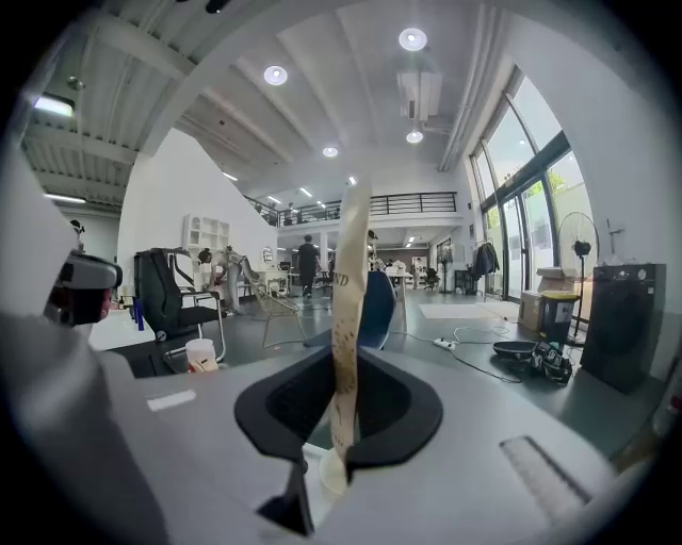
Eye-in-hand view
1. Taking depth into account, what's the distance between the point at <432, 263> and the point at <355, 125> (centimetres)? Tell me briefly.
My estimate is 712 centimetres.
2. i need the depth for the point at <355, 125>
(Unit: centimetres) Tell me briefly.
It's roughly 467 centimetres from the lens.
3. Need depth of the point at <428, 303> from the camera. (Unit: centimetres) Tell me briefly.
The camera is 348 centimetres from the point at <428, 303>.
